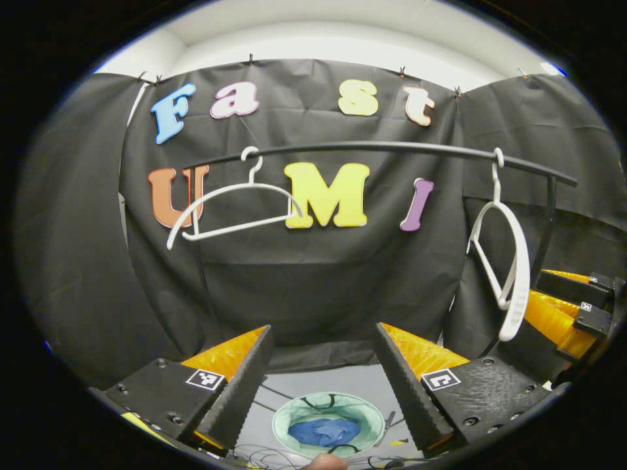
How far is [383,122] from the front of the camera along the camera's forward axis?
713 mm

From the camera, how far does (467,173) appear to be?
76.6cm

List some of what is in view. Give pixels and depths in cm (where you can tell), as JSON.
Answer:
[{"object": "blue clothes", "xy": [324, 431]}, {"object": "round green laundry hamper", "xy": [362, 411]}, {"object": "floor", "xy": [316, 378], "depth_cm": 96.6}, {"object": "black rail", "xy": [368, 145], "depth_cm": 25.7}]

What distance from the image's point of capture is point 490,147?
577 mm

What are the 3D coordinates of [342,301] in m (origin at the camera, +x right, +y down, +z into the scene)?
(0.128, 0.342, 0.889)

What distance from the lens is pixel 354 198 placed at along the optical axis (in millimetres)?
770

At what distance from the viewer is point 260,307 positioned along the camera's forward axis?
84.5 cm

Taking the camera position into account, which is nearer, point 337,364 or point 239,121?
point 239,121

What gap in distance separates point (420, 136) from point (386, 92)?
27.2 centimetres

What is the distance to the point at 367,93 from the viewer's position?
0.662 meters

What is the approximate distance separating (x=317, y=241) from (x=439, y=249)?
609 millimetres

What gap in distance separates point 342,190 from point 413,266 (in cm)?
52.1

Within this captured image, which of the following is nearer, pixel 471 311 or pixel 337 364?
pixel 471 311

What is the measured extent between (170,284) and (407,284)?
3.723ft

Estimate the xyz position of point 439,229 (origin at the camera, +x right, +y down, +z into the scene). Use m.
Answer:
(0.595, -0.033, 0.856)

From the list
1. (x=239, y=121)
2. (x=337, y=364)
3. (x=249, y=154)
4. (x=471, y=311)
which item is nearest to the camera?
(x=249, y=154)

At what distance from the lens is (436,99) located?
2.222ft

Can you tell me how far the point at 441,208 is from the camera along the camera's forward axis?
2.722 ft
